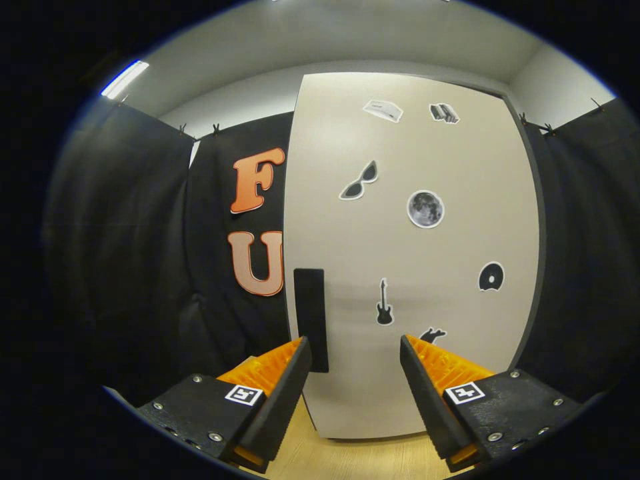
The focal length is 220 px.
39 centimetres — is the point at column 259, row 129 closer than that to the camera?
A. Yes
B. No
B
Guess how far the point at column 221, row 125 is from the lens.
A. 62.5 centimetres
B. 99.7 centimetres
B
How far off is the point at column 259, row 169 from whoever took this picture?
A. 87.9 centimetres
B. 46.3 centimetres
A
